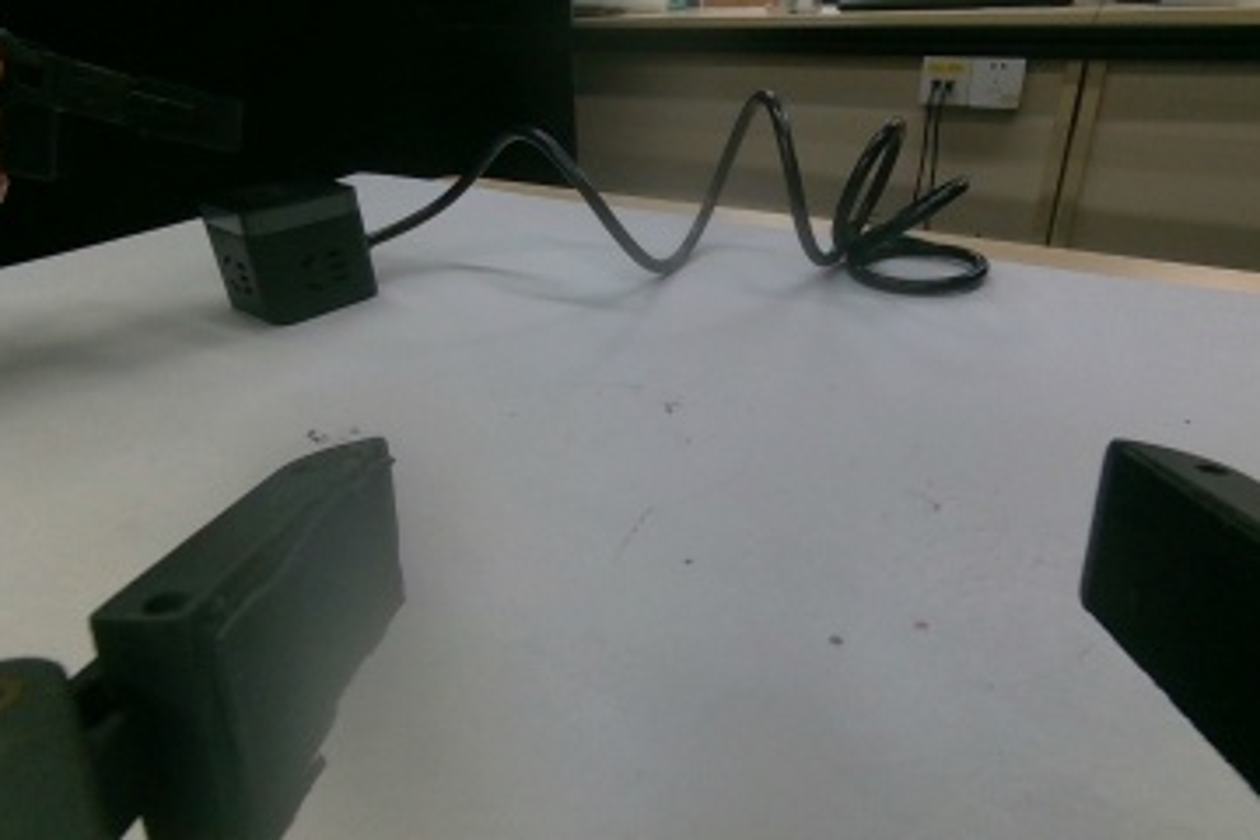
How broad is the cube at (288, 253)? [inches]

2.8 inches

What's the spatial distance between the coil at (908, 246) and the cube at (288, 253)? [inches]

12.5 inches

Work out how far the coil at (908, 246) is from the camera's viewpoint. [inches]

16.3 inches

